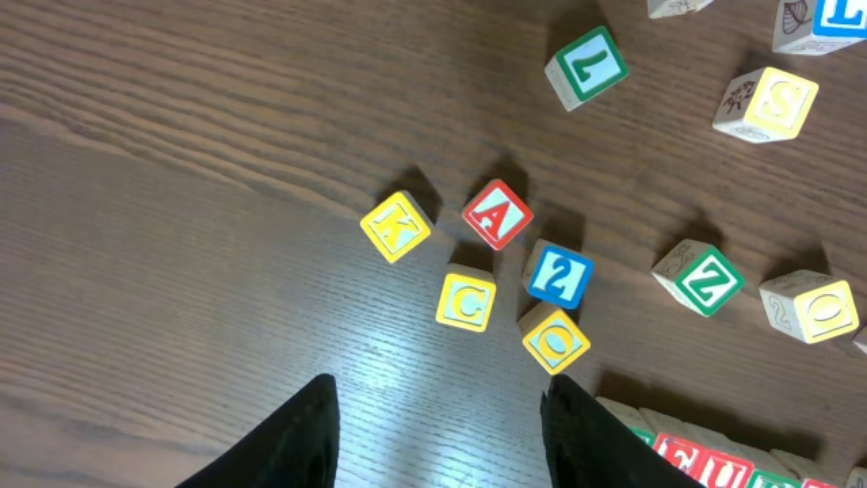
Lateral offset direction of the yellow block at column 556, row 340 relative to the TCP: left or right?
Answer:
right
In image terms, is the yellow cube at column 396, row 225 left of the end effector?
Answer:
yes
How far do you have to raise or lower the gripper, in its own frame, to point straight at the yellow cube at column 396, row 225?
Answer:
1.1 inches down
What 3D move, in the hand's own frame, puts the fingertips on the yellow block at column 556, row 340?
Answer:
2.7 inches to the right; 3.5 inches down; 5.2 inches forward
